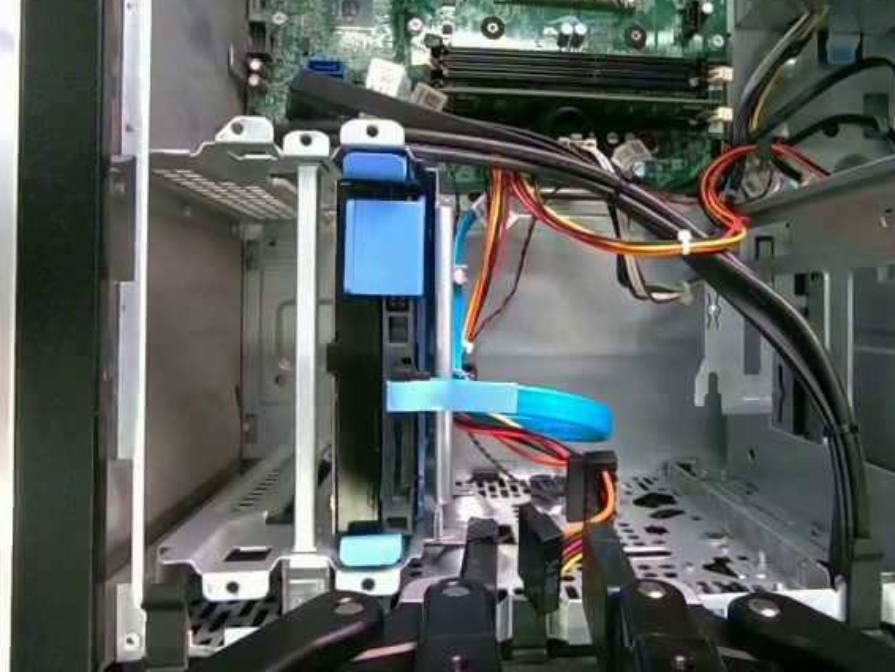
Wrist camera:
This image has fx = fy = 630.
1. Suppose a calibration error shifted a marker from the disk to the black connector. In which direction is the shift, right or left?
right
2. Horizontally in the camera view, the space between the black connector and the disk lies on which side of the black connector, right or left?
left
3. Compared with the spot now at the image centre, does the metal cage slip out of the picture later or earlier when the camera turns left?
later
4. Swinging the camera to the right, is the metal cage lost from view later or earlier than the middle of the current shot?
earlier
